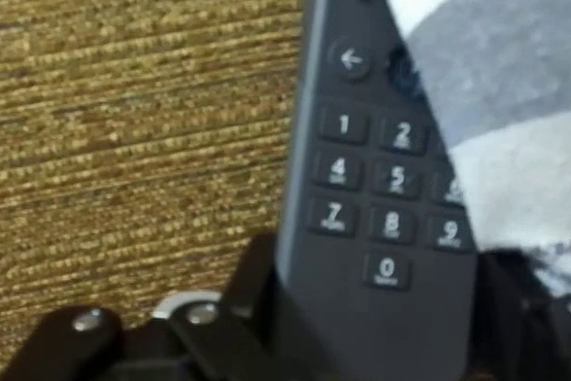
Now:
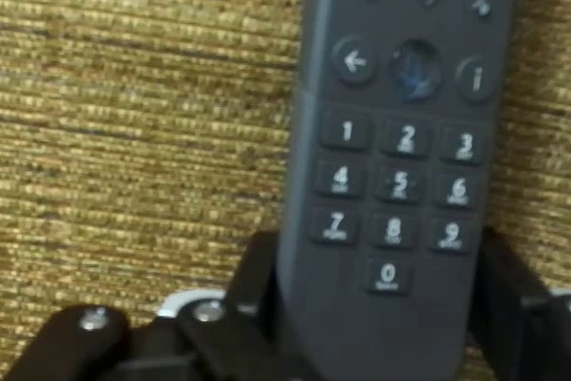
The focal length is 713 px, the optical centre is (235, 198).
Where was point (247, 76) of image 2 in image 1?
out of view
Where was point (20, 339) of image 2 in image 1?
out of view
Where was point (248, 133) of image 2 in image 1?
out of view
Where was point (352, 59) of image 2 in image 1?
moved
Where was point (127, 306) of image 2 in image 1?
out of view
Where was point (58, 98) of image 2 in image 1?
out of view
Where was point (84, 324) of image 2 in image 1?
on the gripper
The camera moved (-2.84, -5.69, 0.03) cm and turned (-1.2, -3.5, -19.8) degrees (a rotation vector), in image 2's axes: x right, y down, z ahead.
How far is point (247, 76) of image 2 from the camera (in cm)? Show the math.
Same point in image 1: out of view, so can't triangulate
Estimated depth ≈ 16.1 cm
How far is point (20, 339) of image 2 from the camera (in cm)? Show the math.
Same point in image 1: out of view, so can't triangulate
Estimated depth ≈ 17.4 cm
